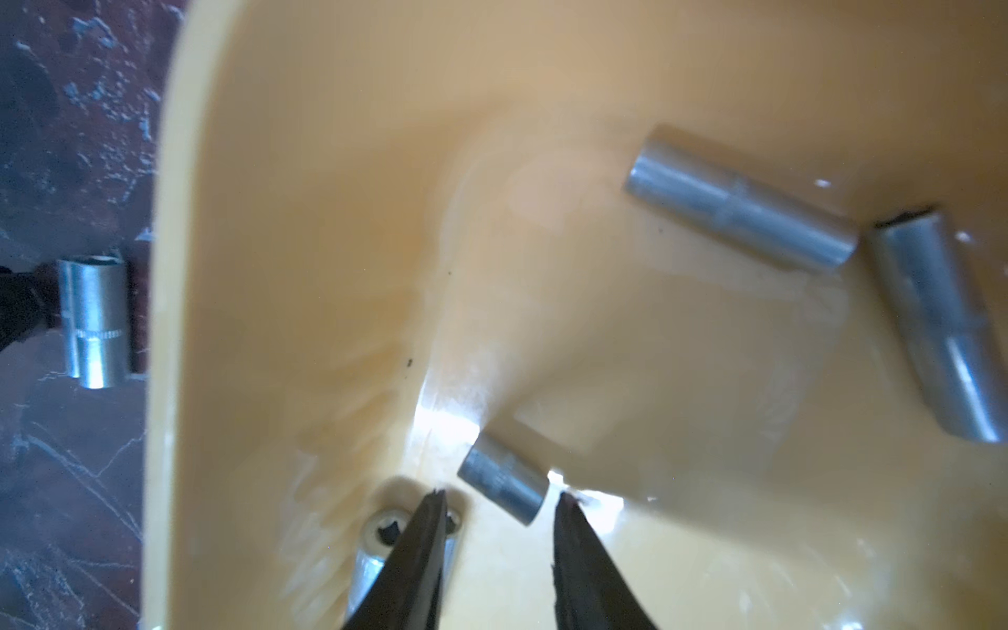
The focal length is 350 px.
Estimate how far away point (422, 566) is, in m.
0.07
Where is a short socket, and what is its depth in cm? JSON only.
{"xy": [501, 486], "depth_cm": 10.4}
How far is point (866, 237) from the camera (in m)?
0.08
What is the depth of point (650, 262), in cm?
8.9
